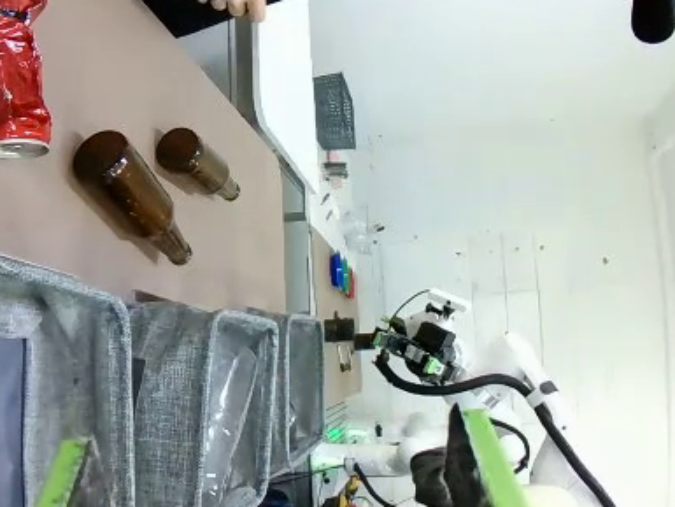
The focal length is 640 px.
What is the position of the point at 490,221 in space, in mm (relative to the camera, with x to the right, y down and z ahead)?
(910, -188, 3713)

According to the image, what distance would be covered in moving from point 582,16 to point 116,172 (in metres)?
2.69

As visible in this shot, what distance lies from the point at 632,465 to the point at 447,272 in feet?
5.23

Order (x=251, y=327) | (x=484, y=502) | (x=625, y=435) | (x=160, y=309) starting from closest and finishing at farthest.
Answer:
1. (x=484, y=502)
2. (x=160, y=309)
3. (x=251, y=327)
4. (x=625, y=435)

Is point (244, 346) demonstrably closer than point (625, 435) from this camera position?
Yes

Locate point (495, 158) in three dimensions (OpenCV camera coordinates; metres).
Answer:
(0.960, -0.569, 3.745)

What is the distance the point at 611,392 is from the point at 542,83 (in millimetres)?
1758

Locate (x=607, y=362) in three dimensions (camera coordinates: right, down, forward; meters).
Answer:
(1.571, 0.609, 3.421)

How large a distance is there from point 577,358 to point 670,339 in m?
0.56

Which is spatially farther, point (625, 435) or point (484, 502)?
point (625, 435)

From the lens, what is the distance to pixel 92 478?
0.12m

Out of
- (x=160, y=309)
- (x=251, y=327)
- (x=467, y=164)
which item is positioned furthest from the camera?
(x=467, y=164)

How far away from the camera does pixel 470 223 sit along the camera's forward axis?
12.269 feet

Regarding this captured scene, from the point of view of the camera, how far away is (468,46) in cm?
297.4

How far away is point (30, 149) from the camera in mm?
395

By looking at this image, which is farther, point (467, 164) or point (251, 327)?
point (467, 164)

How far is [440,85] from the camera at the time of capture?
3344 mm

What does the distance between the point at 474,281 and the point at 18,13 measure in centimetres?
349.1

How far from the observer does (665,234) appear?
130.28 inches

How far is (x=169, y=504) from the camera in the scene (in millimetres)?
479

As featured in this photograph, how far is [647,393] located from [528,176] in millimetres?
1453

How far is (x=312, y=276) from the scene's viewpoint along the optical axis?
2.10 meters

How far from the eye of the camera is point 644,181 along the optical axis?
11.504ft
